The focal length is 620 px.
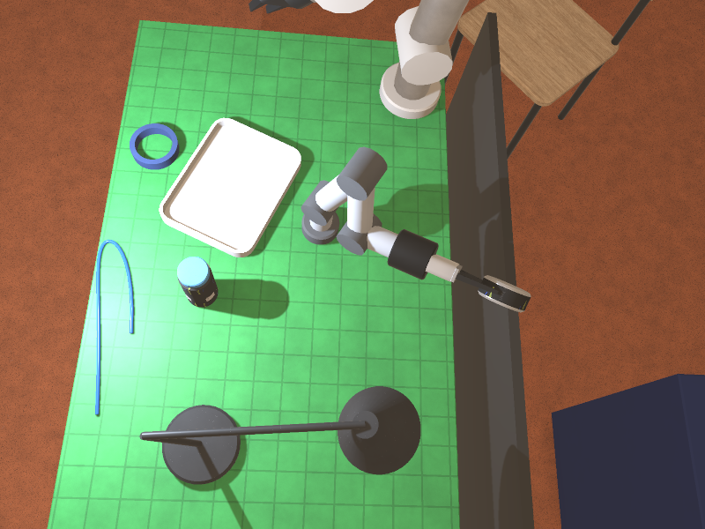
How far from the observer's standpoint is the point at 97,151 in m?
2.33

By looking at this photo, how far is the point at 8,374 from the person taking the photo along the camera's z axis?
2.02 metres

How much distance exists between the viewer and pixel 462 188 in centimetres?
152.4

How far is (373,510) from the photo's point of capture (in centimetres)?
109.6

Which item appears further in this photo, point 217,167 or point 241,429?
point 217,167

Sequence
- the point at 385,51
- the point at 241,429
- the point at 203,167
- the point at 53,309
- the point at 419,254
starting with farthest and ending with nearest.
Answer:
the point at 53,309, the point at 385,51, the point at 203,167, the point at 419,254, the point at 241,429

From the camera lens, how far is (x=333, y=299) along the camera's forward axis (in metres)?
1.23

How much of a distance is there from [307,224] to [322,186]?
0.380 ft

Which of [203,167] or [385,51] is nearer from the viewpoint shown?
[203,167]

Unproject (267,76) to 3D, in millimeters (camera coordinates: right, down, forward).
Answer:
(-193, -426, 1394)

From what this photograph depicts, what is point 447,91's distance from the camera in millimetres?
2576

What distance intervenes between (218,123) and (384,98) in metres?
0.37

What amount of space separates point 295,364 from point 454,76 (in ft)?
5.98

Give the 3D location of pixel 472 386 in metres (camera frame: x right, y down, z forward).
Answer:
(0.261, 0.265, 1.337)

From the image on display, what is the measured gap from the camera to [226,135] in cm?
132.8

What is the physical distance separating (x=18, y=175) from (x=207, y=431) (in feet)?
5.87

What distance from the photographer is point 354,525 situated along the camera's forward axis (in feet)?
3.56
